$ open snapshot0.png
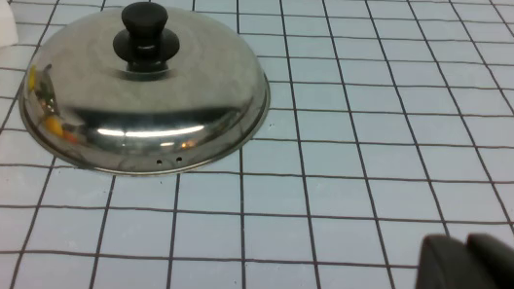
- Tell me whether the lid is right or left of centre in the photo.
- Left.
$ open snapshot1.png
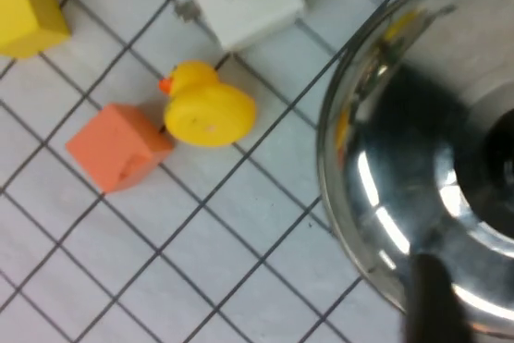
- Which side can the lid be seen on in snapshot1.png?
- Right.
